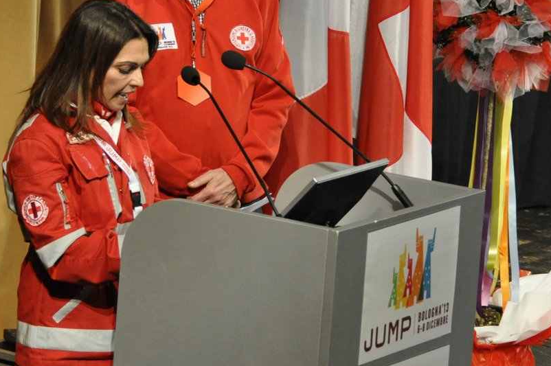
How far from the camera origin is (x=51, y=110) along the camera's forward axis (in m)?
5.53

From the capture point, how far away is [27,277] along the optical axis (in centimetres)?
571

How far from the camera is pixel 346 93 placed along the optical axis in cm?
780

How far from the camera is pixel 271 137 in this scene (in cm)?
681

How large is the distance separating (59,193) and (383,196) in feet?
2.48

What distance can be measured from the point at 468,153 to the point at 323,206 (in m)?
7.97

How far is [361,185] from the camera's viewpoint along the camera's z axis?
504 centimetres

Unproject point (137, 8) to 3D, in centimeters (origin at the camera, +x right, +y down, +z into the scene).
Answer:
(-36, -46, 651)

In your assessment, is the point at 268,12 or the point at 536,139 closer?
the point at 268,12

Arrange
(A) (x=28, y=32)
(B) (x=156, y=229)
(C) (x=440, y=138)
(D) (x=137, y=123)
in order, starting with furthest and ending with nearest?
(C) (x=440, y=138) → (A) (x=28, y=32) → (D) (x=137, y=123) → (B) (x=156, y=229)

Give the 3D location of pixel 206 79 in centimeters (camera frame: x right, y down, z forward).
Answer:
(-18, -27, 657)

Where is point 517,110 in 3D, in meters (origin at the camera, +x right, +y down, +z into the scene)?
(1.28, -0.38, 13.10)

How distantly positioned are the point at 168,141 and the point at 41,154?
3.72 ft

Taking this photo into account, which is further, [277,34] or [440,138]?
[440,138]

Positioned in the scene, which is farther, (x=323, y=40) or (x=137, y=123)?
(x=323, y=40)

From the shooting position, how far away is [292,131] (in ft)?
25.4

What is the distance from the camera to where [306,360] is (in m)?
4.63

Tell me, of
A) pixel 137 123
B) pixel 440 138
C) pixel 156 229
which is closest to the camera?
pixel 156 229

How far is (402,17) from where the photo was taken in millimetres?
7856

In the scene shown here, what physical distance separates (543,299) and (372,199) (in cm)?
192

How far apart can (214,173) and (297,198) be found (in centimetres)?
169

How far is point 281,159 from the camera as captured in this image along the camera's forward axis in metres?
7.82

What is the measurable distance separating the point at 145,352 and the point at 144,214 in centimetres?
29
